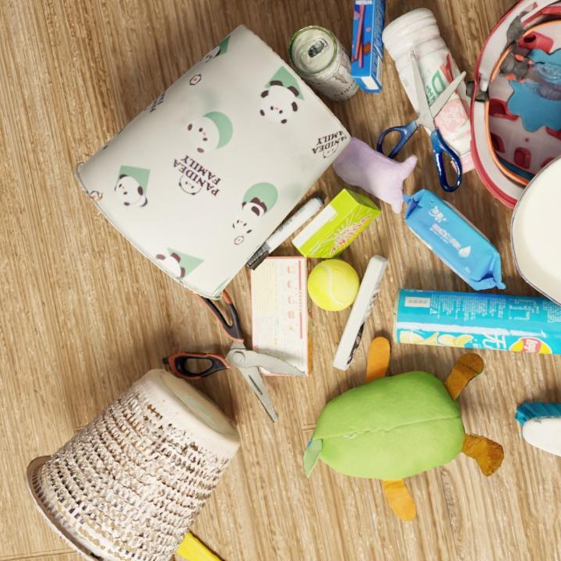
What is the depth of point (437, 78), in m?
0.828
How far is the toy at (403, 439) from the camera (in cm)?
88.2
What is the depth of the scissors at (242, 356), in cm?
94.0
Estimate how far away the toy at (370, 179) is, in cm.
89.0
